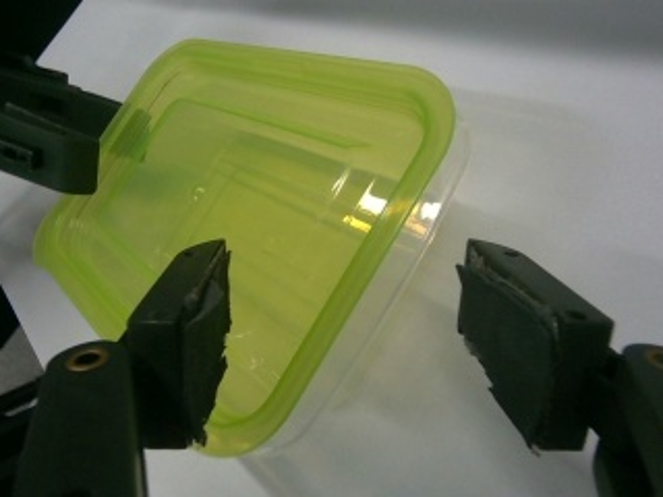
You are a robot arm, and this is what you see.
Is the surface at (5, 181) more than 770 millimeters from where the picture was taken? Reply YES or NO.

NO

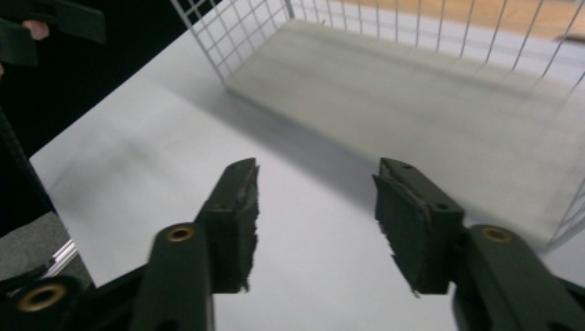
Is the surface at (490, 14) more than 200 millimeters from where the picture was taken? Reply YES or NO.

YES

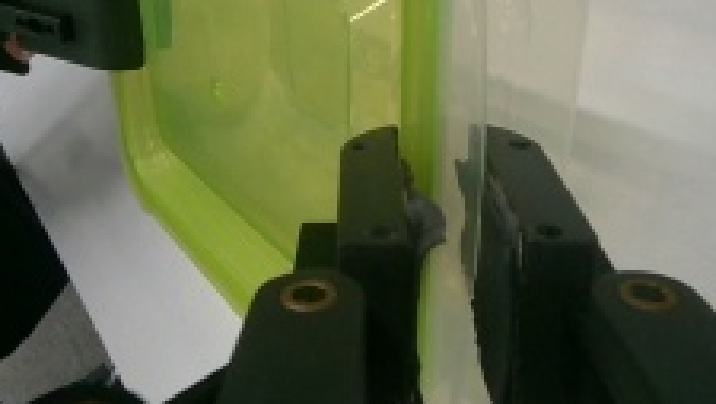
Is the surface at (574, 217) more than 100 millimeters from where the picture was taken? Reply YES or NO.

NO

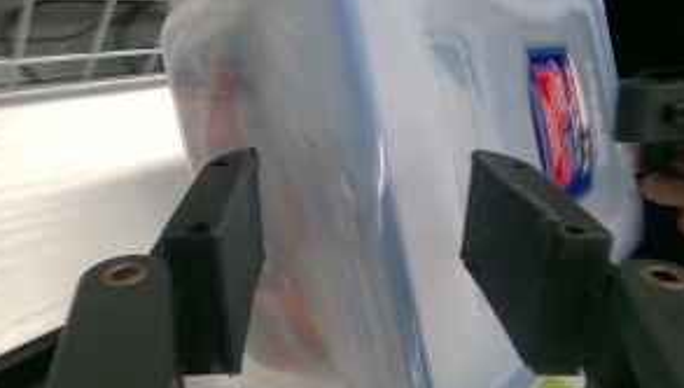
Is the surface at (110, 379) more than 22 millimeters from where the picture was taken? Reply YES or NO.

YES

